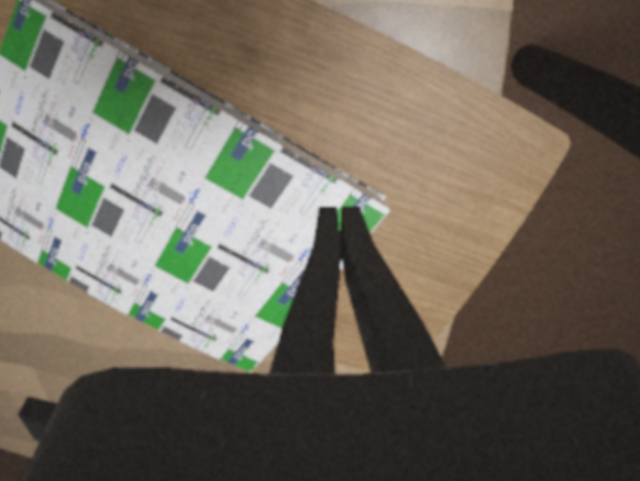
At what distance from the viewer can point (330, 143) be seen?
0.768ft

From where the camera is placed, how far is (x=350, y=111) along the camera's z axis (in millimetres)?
225

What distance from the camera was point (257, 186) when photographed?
22.9 centimetres

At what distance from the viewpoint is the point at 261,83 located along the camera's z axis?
0.215m

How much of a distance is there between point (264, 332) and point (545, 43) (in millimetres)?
832

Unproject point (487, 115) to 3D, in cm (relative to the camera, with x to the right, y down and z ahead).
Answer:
(9.1, -6.5, 22.9)

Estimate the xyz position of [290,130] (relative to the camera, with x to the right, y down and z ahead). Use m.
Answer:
(-0.015, -0.057, 0.229)

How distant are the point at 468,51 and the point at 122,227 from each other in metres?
0.210

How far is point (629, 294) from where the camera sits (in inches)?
46.87

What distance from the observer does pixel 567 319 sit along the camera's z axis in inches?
47.75

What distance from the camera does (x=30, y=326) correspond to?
31.0cm

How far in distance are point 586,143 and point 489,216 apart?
0.847m

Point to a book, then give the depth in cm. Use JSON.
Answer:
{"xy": [146, 186], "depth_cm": 22.7}

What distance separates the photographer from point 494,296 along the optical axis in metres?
1.136
